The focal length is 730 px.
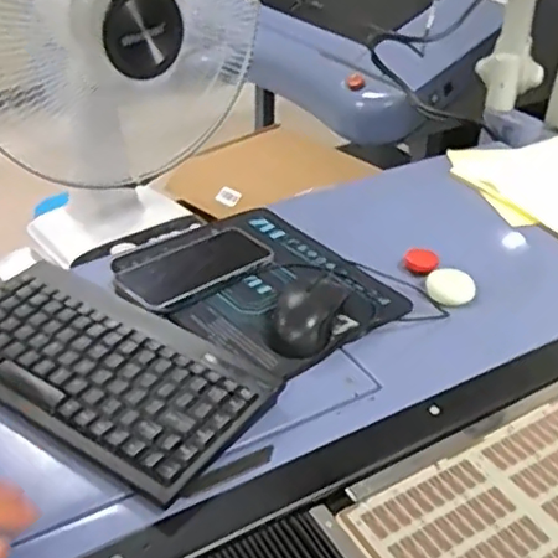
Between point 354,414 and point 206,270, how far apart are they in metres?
0.235

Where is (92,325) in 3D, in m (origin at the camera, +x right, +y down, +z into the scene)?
(-0.164, 0.041, 0.643)

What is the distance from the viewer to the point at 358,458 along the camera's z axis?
563mm

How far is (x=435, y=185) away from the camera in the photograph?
3.064 feet

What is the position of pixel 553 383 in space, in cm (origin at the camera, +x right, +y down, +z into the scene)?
(24.5, 9.3, 64.2)

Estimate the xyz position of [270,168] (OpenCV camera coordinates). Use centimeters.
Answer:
(-1.6, -22.3, 146.2)

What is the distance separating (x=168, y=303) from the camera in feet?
2.324

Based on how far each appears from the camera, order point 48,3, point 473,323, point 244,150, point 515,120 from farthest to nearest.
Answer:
point 244,150 > point 48,3 > point 515,120 > point 473,323

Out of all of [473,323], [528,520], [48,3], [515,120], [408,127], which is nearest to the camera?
[528,520]

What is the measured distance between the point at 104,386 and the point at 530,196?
23.88 inches

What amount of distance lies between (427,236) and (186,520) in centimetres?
48.2

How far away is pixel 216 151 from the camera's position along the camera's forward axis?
1.521 meters

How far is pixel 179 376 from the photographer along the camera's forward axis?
593 mm

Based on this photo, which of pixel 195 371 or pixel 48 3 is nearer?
pixel 195 371

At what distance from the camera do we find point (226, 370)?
602 mm

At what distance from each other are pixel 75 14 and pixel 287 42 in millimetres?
688

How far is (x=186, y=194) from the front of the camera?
1.472m

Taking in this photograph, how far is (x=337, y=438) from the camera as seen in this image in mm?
579

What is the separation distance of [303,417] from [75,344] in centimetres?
20.5

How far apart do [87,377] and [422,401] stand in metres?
0.281

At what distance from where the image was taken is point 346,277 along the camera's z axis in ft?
2.490

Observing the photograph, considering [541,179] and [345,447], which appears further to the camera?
[541,179]

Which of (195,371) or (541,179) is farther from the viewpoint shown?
(541,179)
